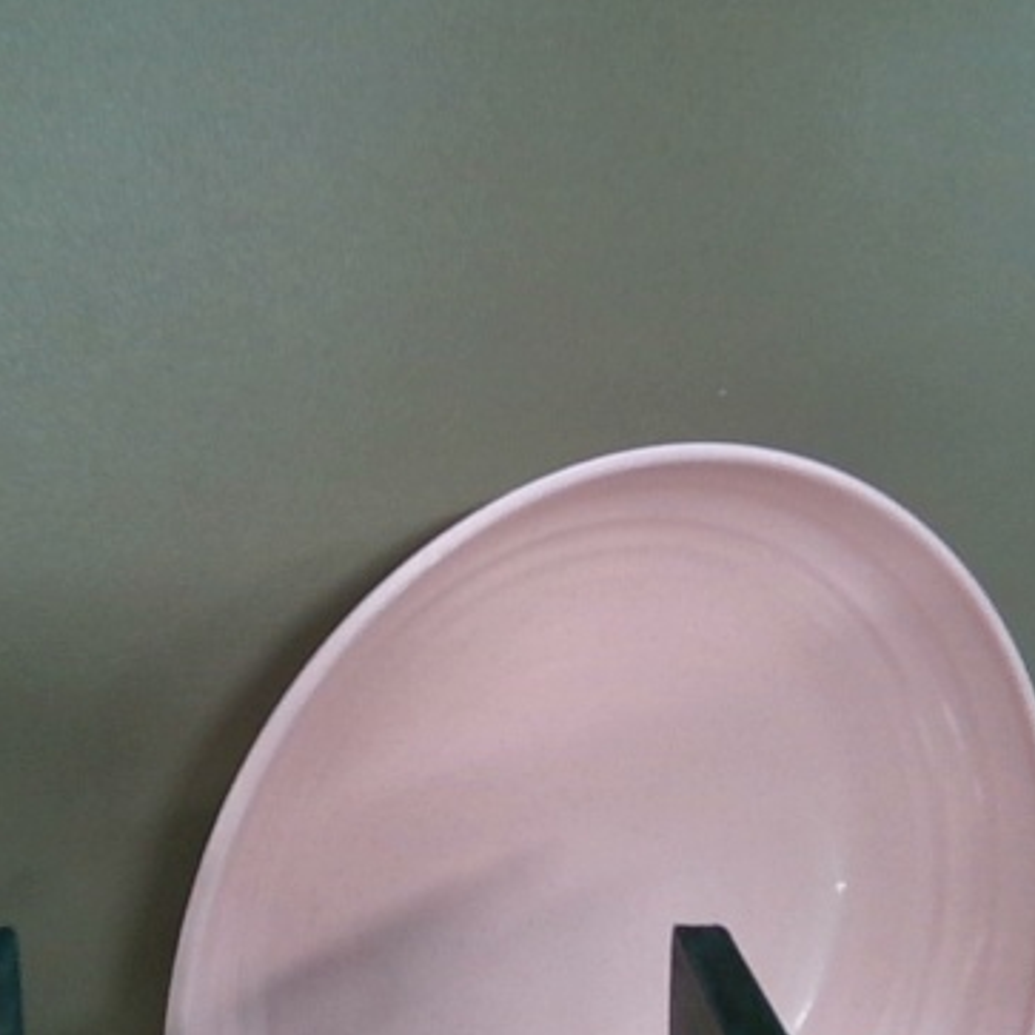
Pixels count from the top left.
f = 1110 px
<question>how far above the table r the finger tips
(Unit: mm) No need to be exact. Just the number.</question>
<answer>37</answer>
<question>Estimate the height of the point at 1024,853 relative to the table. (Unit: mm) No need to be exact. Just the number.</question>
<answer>23</answer>
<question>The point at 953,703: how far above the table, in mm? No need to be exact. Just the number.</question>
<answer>18</answer>
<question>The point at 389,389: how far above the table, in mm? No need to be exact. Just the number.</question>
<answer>0</answer>
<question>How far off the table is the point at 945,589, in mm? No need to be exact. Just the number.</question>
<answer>25</answer>
